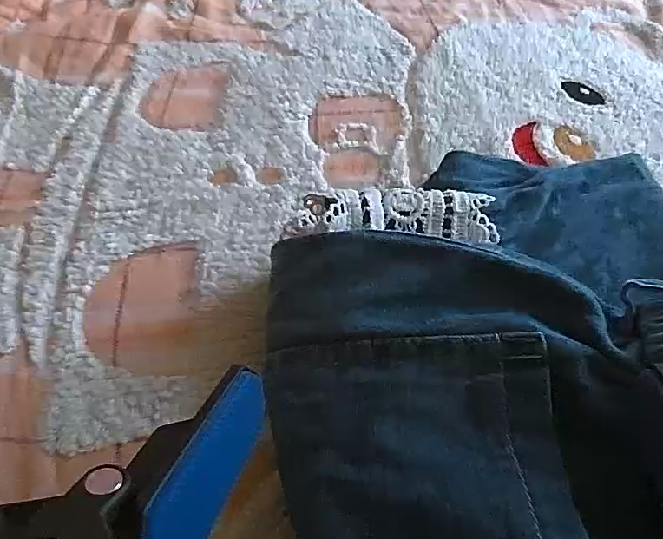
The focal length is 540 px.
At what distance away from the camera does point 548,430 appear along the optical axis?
13.6cm

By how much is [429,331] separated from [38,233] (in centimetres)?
17.6

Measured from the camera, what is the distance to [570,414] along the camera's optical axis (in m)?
0.137

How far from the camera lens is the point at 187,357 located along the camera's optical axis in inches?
7.35

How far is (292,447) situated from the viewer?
148mm

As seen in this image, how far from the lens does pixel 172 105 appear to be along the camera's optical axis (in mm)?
262

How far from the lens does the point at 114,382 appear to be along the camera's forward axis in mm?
179

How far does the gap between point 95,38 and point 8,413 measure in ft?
0.736

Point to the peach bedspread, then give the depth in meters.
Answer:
(10, 202), 0.223 meters

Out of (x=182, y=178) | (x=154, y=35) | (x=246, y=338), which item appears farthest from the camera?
(x=154, y=35)

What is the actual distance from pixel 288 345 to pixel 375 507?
0.182 ft

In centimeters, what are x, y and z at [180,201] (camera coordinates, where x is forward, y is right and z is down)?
(22.7, -6.7, -2.8)

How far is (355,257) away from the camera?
16.5 cm

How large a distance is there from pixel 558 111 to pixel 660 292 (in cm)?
17.8

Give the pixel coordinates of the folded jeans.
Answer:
(470, 421)

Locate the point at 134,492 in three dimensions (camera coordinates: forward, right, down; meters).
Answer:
(0.077, -0.033, 0.035)

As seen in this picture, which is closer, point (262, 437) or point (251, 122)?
point (262, 437)

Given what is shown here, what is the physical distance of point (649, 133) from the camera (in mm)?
280

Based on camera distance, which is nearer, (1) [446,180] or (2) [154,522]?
(2) [154,522]
